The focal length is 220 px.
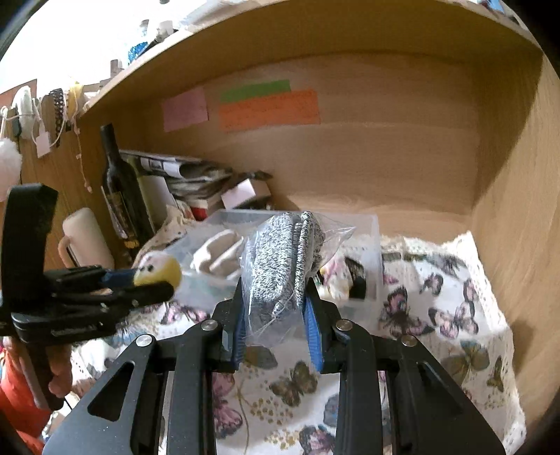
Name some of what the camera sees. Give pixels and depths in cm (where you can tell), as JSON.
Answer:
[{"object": "white mug", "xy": [87, 237]}, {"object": "bin", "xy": [370, 223]}, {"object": "dark bottle", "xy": [117, 188], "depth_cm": 31.4}, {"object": "clear bag", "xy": [280, 262]}, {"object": "butterfly-print cloth", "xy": [437, 315], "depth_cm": 19.3}]

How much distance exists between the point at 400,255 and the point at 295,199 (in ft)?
0.79

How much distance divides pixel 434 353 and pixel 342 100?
1.289 feet

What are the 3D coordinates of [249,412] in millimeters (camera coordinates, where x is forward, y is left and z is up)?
(139, 23, -159)

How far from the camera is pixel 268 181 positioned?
44.8 centimetres

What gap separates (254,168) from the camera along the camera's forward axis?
445mm

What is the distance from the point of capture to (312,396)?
0.15 metres

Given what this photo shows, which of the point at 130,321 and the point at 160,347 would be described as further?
the point at 130,321

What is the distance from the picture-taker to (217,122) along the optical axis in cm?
41.7

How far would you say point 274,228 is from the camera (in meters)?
0.13

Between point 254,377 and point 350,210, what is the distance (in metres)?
0.35

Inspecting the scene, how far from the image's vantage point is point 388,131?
12.27 inches

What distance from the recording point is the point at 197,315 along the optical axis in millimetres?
248

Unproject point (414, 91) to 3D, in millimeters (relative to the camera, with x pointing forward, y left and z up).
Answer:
(252, -240, 241)

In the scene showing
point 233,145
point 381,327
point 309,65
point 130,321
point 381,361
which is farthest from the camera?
point 233,145

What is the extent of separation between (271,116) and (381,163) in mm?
226

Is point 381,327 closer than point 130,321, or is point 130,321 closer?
point 381,327

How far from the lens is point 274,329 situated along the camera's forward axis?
0.368ft
